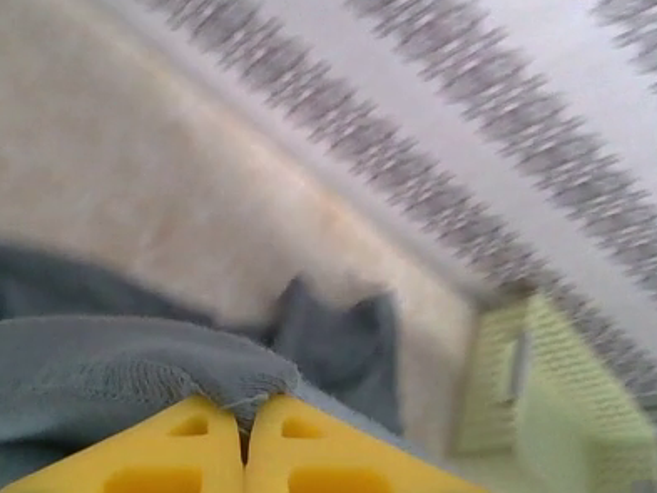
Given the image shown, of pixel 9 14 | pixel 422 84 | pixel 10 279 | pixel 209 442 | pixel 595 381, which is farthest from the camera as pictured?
pixel 595 381

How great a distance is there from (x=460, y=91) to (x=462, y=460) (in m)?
0.371

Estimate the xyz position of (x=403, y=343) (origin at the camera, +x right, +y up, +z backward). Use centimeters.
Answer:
(7.7, -10.0, -71.7)

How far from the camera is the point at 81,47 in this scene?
0.513 meters

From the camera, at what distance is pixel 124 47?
54.7cm

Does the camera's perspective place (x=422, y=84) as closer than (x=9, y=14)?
No

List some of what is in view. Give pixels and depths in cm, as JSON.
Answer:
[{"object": "basket", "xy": [552, 411], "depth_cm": 89.5}]

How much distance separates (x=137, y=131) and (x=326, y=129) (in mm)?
188

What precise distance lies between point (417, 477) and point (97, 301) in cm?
42.6

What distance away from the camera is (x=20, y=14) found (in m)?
0.479

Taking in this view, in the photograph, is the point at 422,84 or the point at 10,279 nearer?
the point at 10,279

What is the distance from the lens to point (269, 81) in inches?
23.32

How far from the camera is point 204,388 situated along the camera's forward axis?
92 mm

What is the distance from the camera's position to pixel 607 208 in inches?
26.73

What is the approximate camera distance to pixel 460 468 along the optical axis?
28.07 inches

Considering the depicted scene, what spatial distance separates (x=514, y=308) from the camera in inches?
31.14

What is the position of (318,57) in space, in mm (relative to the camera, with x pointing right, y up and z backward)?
(-9, 164, -564)

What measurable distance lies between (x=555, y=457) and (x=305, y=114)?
542 millimetres
